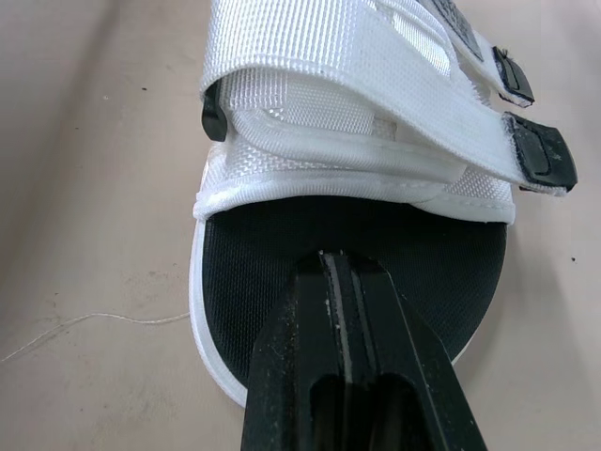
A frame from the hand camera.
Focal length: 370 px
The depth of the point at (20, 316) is 10.4 cm.
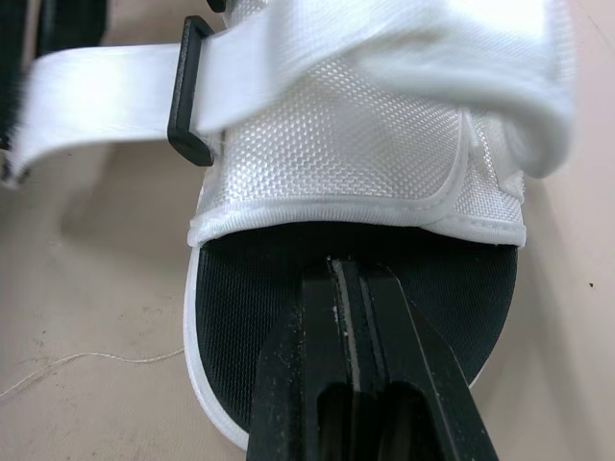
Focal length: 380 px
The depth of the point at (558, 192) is 16.7 cm.
